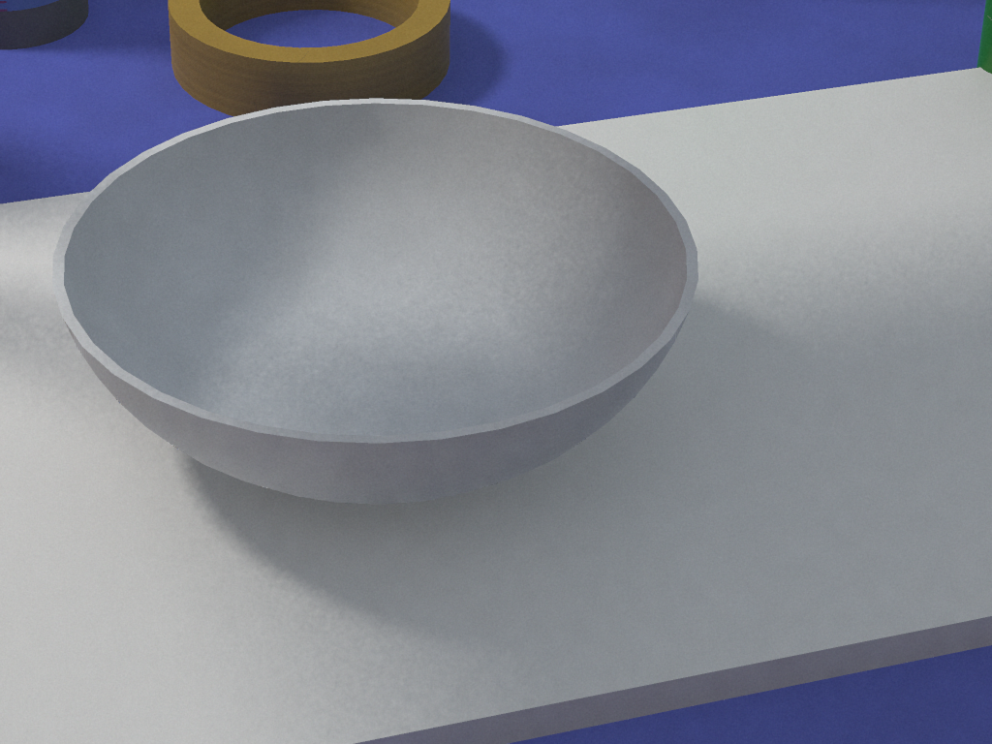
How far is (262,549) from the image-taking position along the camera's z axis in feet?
2.14

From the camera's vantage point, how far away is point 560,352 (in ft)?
2.33

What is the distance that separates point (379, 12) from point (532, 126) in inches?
7.82

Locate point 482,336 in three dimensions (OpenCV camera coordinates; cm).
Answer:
(-0.4, -1.0, 72.5)

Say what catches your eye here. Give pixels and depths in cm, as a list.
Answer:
- bowl (375,294): 73.9 cm

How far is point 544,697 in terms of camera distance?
1.991 ft

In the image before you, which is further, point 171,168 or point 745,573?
point 171,168

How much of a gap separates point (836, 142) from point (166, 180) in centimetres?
23.2

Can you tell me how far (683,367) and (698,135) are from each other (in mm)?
135

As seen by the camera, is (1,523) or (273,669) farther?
(1,523)

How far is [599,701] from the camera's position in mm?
609

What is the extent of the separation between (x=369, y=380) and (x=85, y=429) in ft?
0.26

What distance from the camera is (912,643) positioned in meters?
0.63

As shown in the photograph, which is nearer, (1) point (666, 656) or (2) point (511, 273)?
(1) point (666, 656)

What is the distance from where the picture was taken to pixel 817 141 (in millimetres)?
830

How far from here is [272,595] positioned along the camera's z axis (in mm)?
637

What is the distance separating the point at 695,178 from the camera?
0.81 metres

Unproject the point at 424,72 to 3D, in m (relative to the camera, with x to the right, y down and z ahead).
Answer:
(-0.024, -0.102, 0.866)
